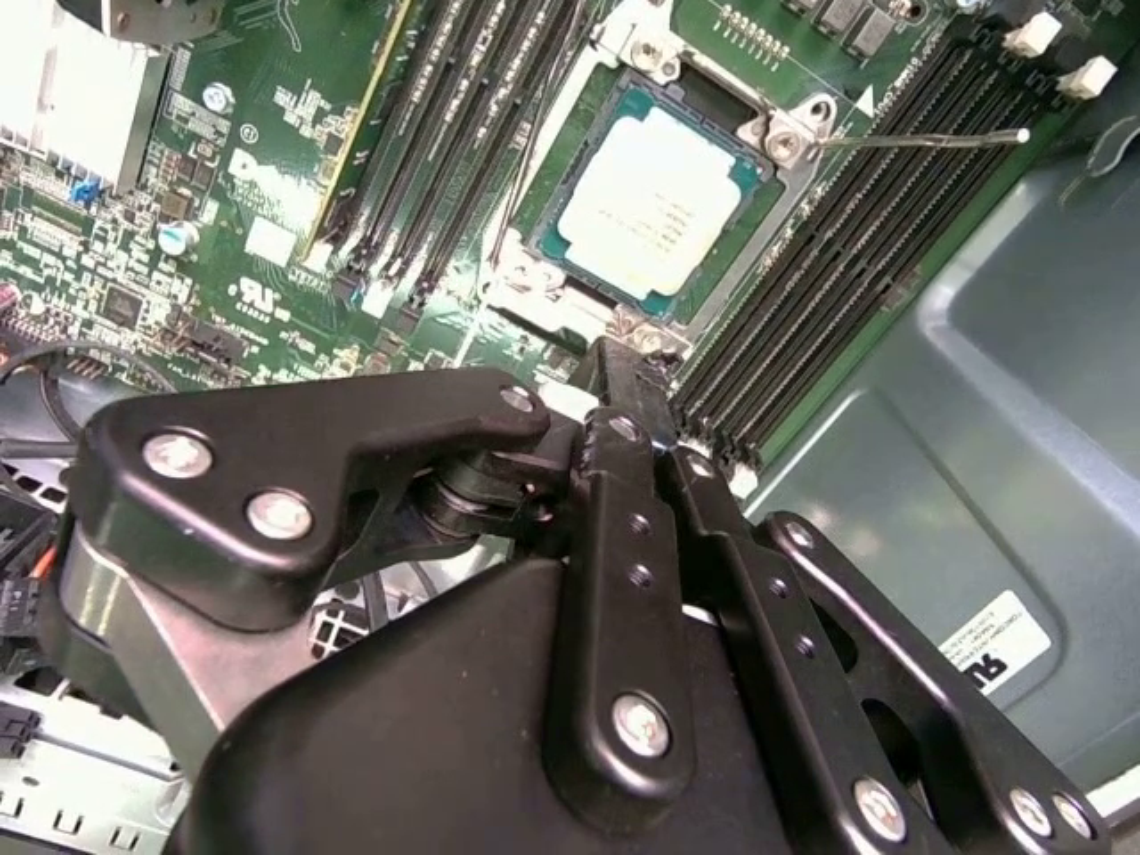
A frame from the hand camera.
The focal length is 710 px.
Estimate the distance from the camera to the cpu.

20.1 cm

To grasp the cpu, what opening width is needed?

4.4 cm

